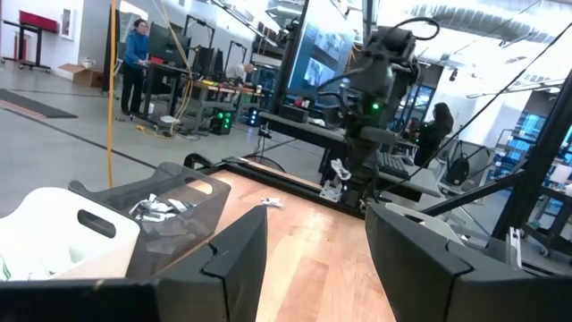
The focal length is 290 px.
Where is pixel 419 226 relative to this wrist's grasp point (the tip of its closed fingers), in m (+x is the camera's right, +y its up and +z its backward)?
(0.028, 0.001, 0.027)

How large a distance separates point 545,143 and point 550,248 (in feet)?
13.214

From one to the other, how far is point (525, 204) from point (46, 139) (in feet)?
12.146

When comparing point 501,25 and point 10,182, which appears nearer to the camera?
point 10,182

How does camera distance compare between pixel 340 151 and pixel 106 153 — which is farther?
pixel 106 153

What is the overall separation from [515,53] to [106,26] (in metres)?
6.944

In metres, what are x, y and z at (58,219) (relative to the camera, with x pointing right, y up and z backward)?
(-0.250, -0.060, -0.311)

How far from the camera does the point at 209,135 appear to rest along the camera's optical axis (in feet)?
16.272

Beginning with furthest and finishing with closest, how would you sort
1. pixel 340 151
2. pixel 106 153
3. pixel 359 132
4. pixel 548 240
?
pixel 548 240
pixel 106 153
pixel 340 151
pixel 359 132

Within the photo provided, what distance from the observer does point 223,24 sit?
5.037m

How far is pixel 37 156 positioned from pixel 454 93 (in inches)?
212.85

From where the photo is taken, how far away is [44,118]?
134.97 inches

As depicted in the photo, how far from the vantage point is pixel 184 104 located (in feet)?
14.963

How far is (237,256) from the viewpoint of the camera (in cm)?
6.8

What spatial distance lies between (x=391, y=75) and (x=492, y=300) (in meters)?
0.489

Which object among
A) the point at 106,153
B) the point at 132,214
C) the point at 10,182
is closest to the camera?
the point at 132,214

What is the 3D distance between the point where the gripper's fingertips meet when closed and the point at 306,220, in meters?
0.545

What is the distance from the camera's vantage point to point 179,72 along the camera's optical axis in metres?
4.106

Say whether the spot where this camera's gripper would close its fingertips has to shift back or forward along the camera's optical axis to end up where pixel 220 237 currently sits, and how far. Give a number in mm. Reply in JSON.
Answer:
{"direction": "back", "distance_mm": 32}

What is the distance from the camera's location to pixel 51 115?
3.557m

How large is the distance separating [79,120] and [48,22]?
9.432ft

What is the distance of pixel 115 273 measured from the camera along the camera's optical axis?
0.283 meters

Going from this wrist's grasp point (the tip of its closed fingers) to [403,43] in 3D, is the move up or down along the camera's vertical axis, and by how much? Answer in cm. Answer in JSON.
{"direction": "up", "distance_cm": 22.9}

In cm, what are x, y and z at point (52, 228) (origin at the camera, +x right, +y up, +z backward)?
(-25.5, -7.0, -30.9)

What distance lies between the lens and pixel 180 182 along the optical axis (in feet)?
1.774

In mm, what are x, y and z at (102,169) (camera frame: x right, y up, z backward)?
(-1659, -49, -2562)
